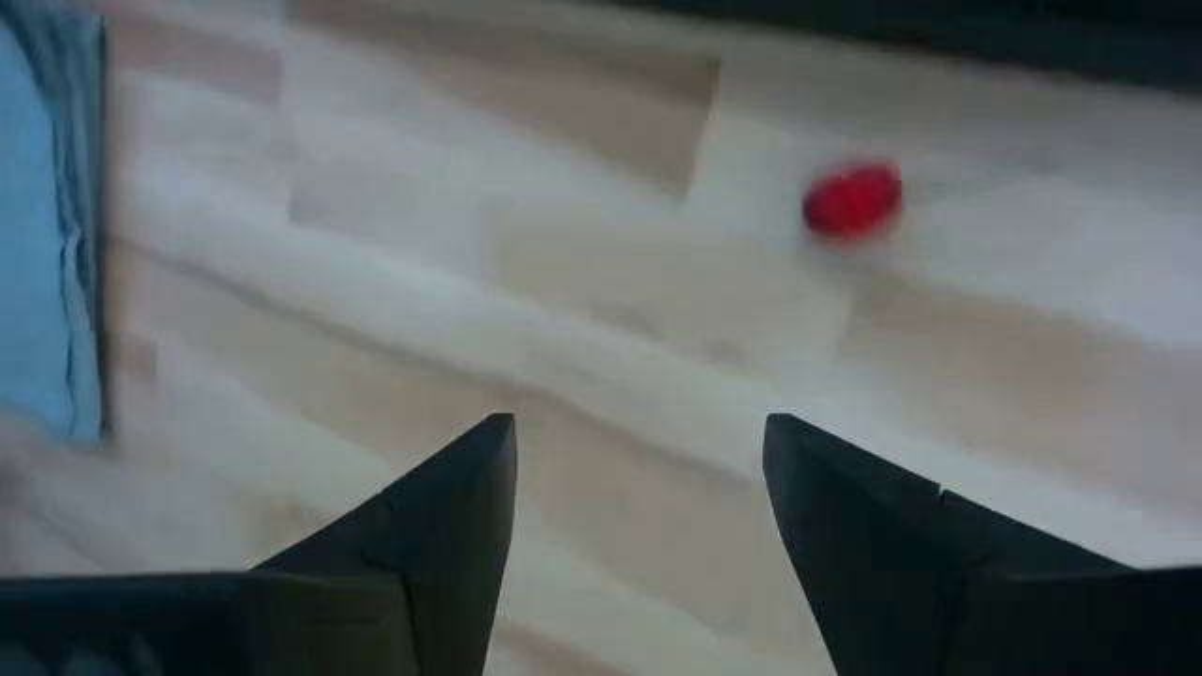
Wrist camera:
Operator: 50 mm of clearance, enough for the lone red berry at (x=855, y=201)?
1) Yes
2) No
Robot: 1
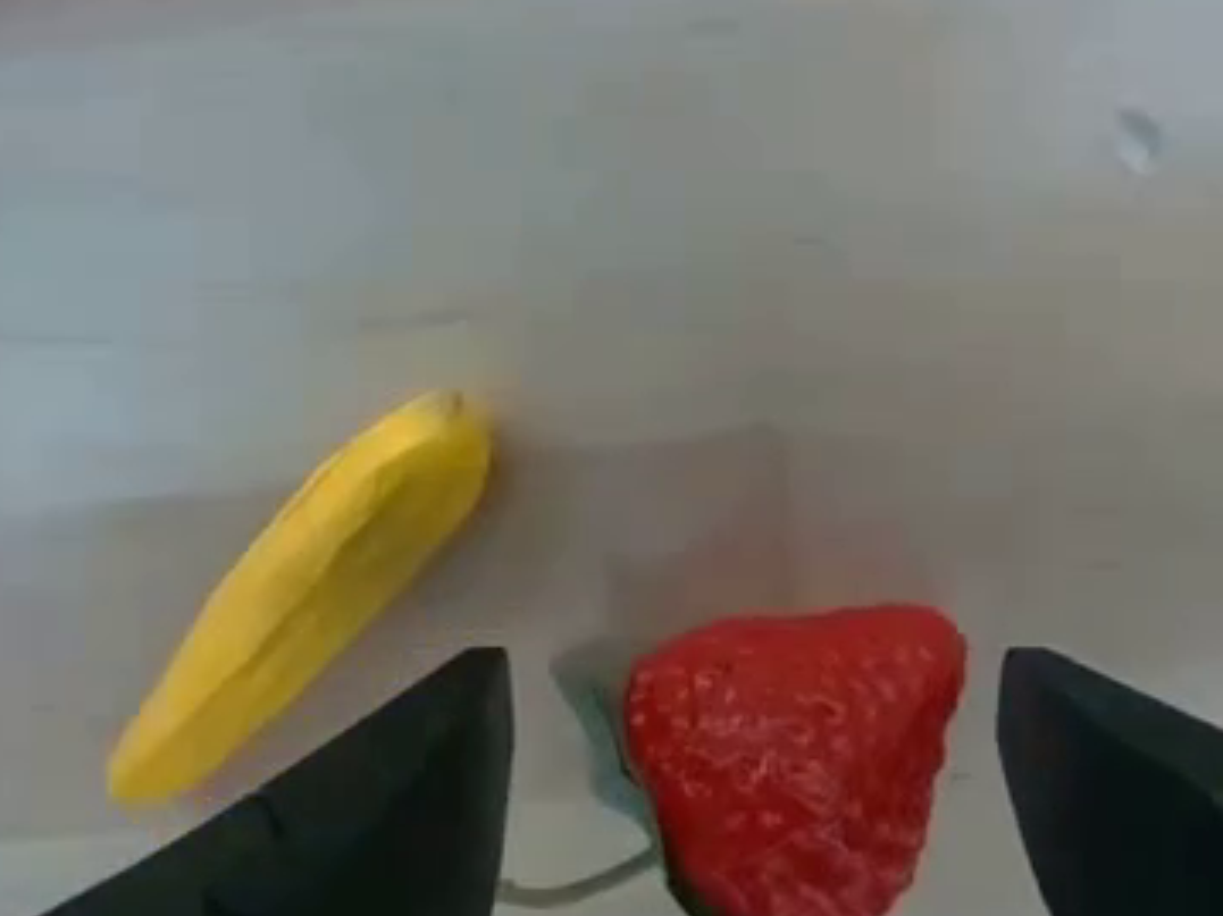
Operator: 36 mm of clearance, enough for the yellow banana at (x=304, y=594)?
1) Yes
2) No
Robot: 1
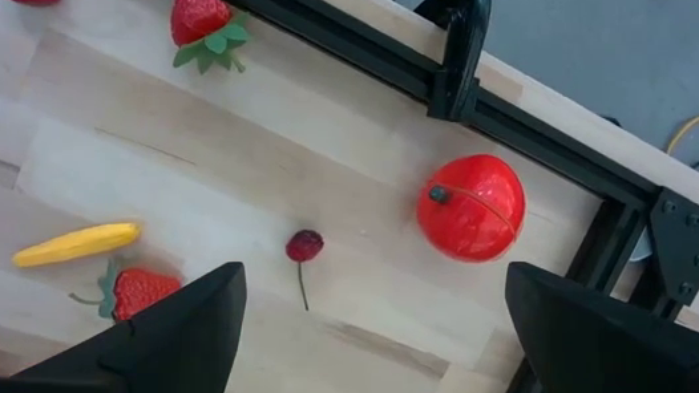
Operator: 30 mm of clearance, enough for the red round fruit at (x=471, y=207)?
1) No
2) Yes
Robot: 1
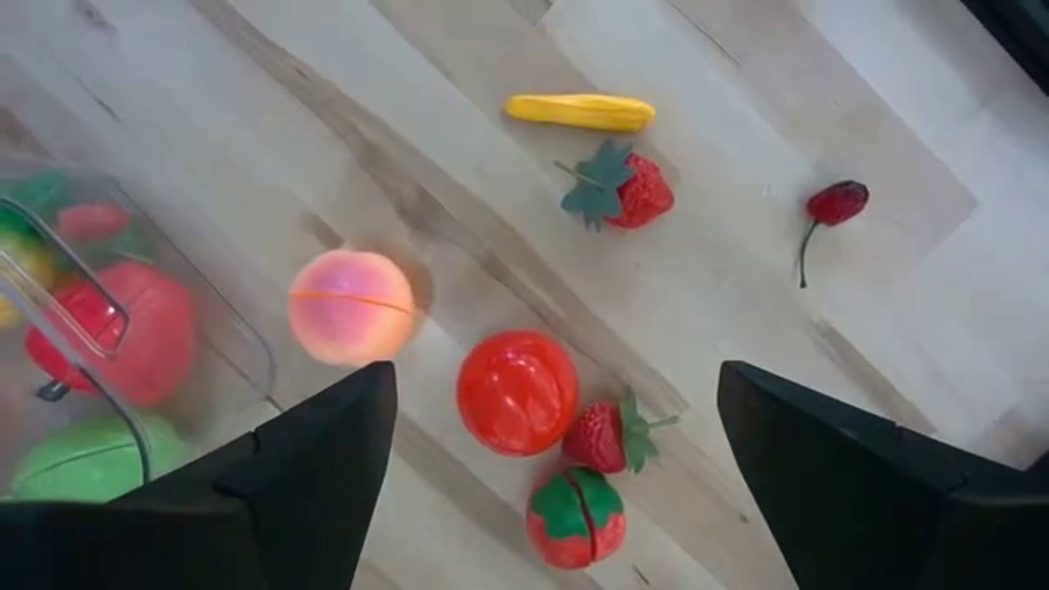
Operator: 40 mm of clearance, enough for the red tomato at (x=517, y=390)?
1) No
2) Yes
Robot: 1
